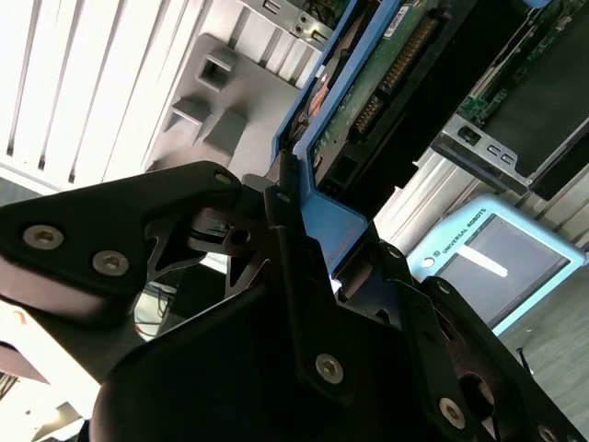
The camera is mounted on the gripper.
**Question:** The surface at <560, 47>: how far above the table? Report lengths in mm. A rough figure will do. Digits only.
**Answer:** 22

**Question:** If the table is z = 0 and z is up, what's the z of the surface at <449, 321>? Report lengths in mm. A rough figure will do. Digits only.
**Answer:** 359

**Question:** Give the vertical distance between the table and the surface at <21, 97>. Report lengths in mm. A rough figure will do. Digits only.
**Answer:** 0

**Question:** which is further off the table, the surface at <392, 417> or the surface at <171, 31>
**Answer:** surface at <392, 417>

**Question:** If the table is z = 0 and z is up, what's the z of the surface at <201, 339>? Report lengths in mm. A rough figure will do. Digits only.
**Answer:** 395

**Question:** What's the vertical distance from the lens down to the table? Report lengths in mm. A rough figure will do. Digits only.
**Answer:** 444

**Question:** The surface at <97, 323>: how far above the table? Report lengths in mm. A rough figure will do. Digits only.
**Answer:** 394

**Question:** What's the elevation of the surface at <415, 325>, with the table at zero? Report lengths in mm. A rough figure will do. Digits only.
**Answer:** 376

